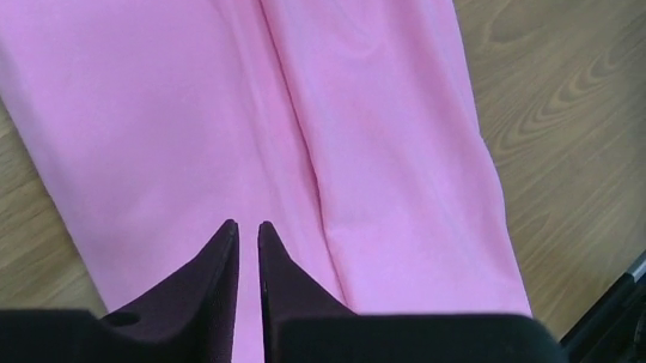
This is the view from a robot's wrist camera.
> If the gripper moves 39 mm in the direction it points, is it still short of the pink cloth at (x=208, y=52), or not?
yes
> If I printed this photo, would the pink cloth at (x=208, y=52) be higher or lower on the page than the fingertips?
higher
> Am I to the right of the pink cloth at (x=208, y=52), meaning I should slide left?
yes
